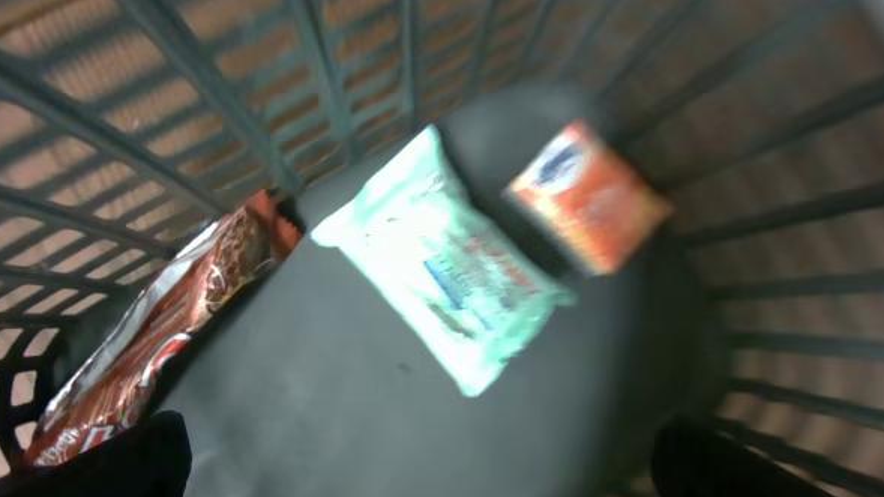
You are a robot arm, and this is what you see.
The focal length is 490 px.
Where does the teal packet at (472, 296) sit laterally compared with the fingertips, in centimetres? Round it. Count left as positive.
-3
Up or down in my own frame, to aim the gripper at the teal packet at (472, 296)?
down
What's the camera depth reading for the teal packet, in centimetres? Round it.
25
